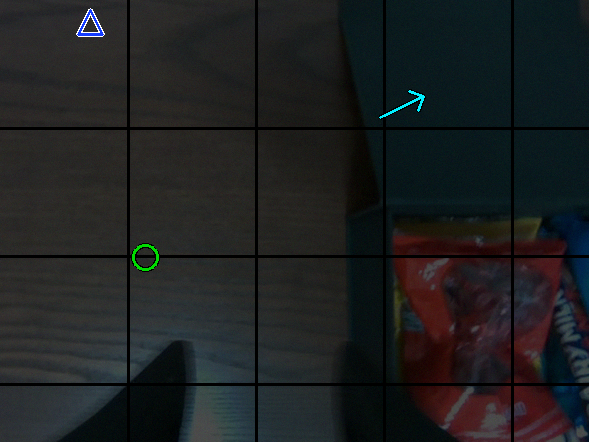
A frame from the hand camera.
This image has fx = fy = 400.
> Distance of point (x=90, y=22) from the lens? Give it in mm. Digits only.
301
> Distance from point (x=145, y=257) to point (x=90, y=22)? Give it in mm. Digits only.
191
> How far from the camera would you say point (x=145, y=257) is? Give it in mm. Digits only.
290
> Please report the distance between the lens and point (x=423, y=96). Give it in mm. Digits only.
279
